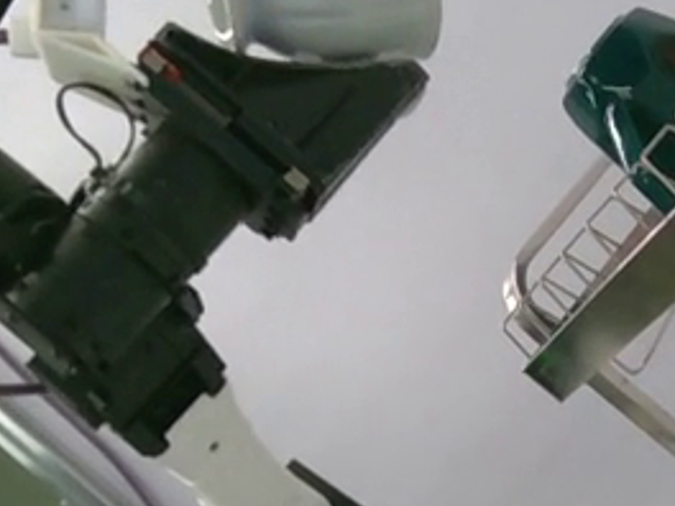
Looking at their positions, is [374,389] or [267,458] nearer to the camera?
[267,458]

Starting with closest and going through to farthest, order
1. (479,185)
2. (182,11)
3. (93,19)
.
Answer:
(93,19)
(479,185)
(182,11)

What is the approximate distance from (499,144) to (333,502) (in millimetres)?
352

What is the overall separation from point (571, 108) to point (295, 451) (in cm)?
47.6

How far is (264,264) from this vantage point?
91.6 cm

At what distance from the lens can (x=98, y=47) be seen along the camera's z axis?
1.481 ft

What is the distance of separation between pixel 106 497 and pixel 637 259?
0.636 metres

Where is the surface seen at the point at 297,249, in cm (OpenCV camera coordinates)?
(-3.5, -0.2, 90.7)

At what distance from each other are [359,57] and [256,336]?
47.4 cm

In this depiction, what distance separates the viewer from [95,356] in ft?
1.429

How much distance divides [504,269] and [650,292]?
0.390 metres

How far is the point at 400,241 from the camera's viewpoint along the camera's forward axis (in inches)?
34.73

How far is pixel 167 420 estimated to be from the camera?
1.689ft

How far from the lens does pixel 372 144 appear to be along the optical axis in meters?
0.477

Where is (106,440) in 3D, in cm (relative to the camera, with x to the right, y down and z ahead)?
(-22.0, 17.9, 94.5)

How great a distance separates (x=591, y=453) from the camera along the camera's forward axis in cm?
84.4

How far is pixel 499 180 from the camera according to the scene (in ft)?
2.810

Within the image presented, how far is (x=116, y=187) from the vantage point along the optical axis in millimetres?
444

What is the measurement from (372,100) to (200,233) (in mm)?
102

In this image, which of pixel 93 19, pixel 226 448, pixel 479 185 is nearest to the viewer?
pixel 93 19

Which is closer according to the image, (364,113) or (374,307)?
(364,113)

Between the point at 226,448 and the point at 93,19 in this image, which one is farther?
the point at 226,448

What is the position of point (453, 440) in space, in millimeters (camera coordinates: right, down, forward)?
(104, 167, 877)
